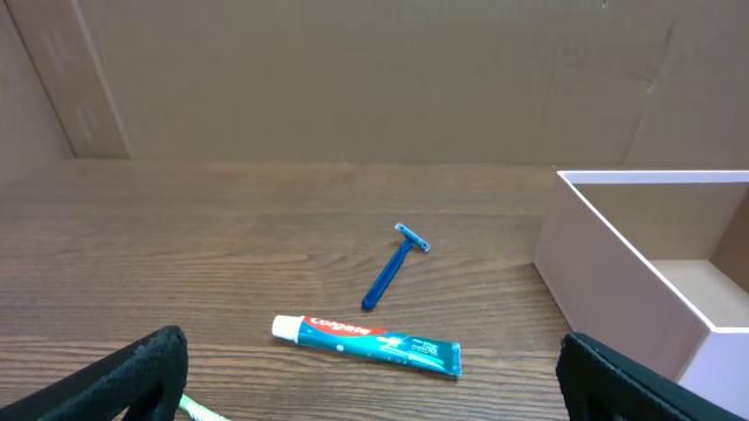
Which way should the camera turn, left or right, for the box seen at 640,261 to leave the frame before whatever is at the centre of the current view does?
left
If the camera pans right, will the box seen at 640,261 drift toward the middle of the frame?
yes
